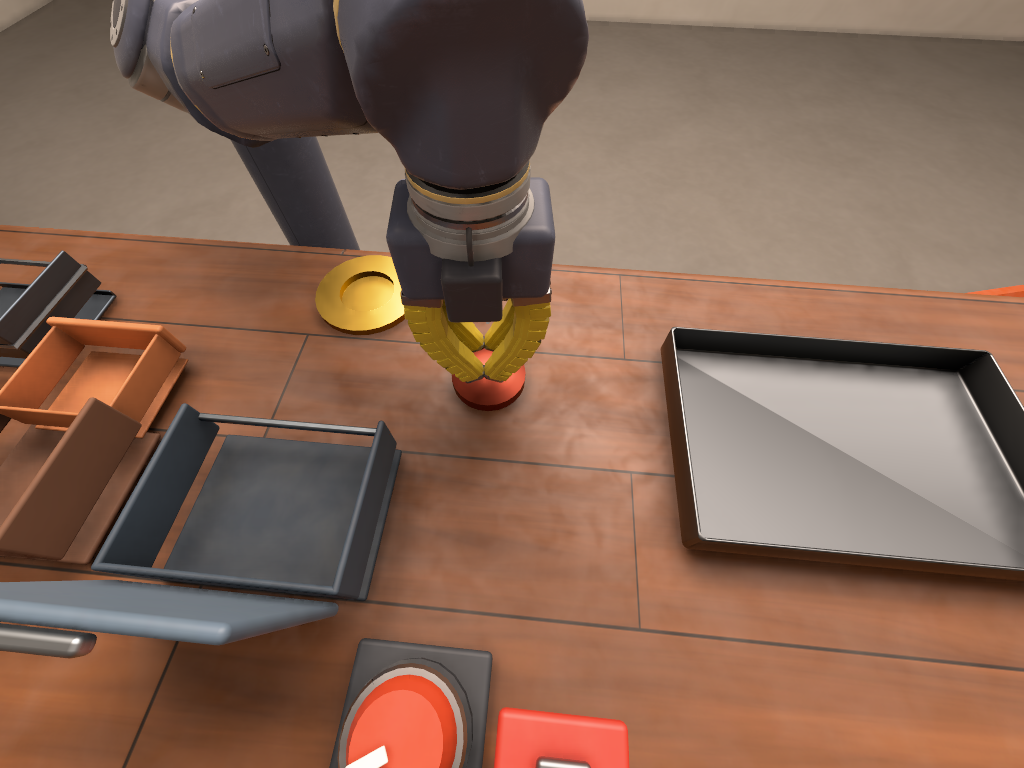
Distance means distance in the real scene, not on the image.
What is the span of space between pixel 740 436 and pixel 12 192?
9.984 ft

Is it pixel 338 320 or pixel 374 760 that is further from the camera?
pixel 338 320

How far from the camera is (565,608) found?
31.2 cm

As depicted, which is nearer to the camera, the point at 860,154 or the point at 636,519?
the point at 636,519

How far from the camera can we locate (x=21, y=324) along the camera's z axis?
1.235 feet

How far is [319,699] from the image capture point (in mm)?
283

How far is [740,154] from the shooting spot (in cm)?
208.9

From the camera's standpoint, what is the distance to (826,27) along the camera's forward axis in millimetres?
2815

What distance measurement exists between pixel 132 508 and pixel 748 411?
49.9 cm

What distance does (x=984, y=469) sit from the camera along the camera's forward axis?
0.367 meters

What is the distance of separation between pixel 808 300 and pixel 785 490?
0.240 metres

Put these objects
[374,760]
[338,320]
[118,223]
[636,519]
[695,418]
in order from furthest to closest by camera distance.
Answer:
[118,223] → [338,320] → [695,418] → [636,519] → [374,760]

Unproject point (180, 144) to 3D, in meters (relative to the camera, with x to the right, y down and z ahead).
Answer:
(-1.669, -1.206, 2.092)

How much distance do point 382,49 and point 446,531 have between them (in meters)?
0.308

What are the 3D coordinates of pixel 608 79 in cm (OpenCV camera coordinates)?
(57.4, -181.0, 247.1)

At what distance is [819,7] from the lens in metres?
2.732

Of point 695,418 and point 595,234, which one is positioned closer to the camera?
point 695,418

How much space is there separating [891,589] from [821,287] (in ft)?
1.051

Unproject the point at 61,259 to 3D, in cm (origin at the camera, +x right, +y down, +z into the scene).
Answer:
(-43.8, -12.1, 40.4)

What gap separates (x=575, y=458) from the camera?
37.2cm

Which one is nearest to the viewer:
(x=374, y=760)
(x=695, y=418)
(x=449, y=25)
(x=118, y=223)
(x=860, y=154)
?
(x=449, y=25)

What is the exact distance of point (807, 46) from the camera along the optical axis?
8.919ft

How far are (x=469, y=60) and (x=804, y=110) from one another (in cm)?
306.3
